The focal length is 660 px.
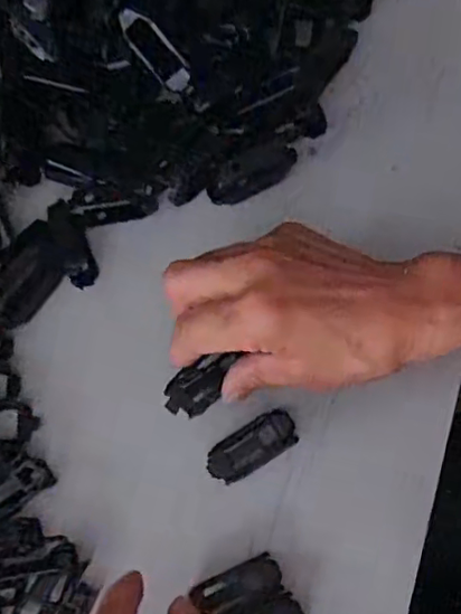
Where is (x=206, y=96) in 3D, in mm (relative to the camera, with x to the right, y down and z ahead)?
(-11, -118, 407)

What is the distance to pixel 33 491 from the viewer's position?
1.172ft

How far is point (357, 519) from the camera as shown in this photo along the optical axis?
33.1cm

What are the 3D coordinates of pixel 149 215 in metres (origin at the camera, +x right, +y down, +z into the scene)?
(-0.044, -0.050, 0.403)

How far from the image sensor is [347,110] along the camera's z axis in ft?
1.35

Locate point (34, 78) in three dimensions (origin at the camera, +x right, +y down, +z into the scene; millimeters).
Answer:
(-104, -121, 406)

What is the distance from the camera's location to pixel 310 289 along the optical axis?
0.948ft

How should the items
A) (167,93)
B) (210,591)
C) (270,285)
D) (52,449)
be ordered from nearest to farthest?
(270,285) < (210,591) < (52,449) < (167,93)

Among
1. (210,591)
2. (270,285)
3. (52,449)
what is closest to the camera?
(270,285)

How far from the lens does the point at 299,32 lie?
422 millimetres

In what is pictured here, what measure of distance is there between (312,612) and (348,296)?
0.533 feet

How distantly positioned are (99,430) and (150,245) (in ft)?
0.36

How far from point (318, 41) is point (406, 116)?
6.9cm

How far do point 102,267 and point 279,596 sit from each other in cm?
21.1

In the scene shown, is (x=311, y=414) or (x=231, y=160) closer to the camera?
(x=311, y=414)

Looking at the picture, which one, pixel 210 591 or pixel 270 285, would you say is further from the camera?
pixel 210 591

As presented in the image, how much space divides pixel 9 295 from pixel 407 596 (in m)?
0.28

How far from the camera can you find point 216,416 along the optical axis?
1.147 ft

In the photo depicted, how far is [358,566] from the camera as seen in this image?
323mm

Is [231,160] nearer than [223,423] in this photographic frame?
No

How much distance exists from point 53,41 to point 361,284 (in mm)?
223

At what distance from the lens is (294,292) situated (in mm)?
286

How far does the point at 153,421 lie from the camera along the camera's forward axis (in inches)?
14.11
